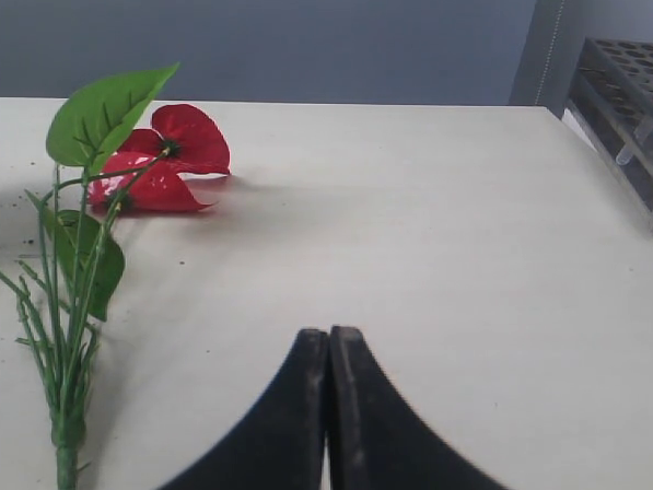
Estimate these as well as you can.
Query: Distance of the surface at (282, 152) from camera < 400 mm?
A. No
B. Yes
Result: A
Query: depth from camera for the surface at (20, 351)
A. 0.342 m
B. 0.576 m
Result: A
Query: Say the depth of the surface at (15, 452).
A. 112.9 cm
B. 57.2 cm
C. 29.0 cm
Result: C
